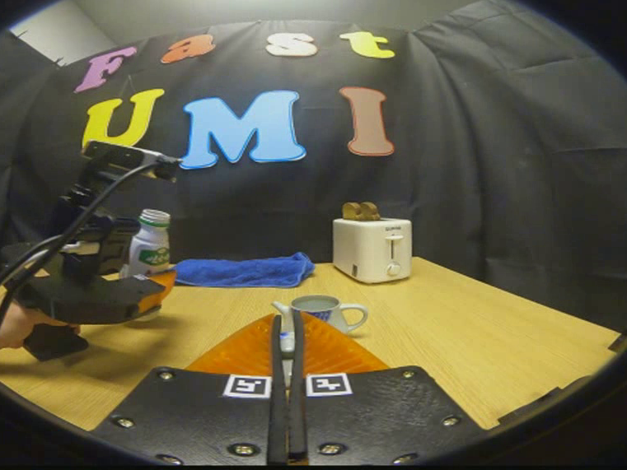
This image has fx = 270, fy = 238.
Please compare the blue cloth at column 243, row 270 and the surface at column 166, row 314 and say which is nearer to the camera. The surface at column 166, row 314 is nearer the lens.
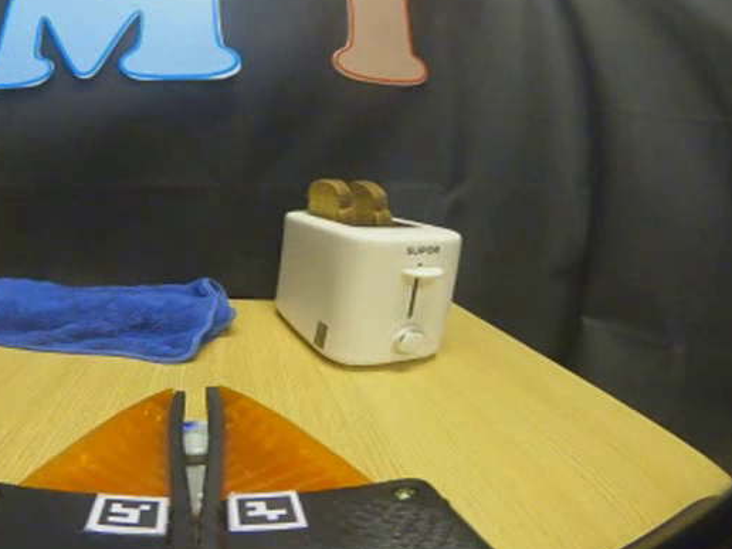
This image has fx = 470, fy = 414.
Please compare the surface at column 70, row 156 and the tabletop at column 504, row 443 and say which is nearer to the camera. The tabletop at column 504, row 443 is nearer the lens.
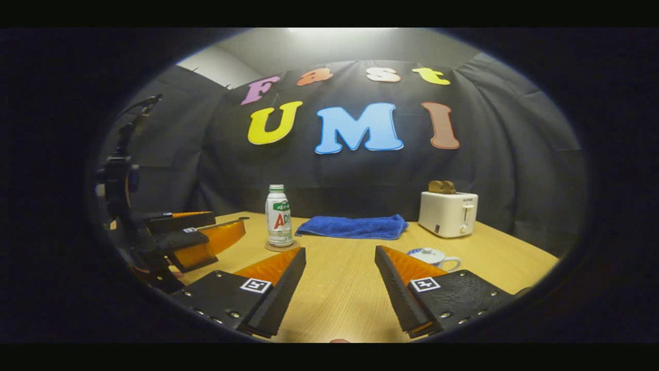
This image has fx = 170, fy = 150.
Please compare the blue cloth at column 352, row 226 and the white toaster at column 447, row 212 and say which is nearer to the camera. The white toaster is nearer the lens.
